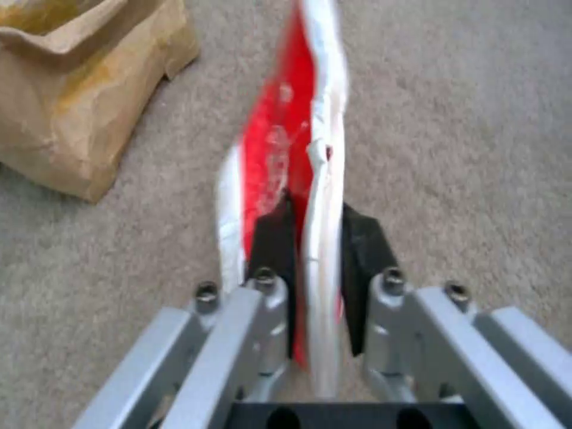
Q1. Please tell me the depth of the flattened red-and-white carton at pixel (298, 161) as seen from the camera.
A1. 135 mm

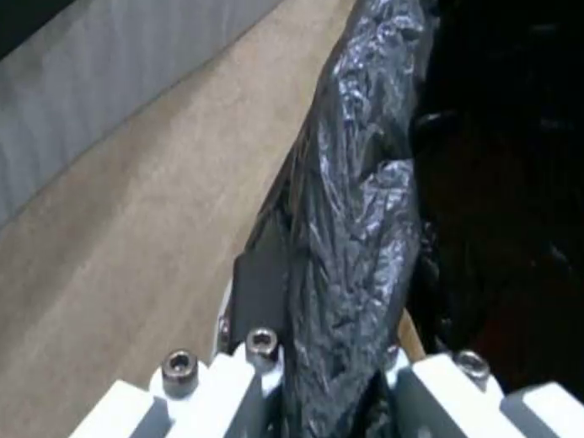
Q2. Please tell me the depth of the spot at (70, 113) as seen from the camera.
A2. 478 mm

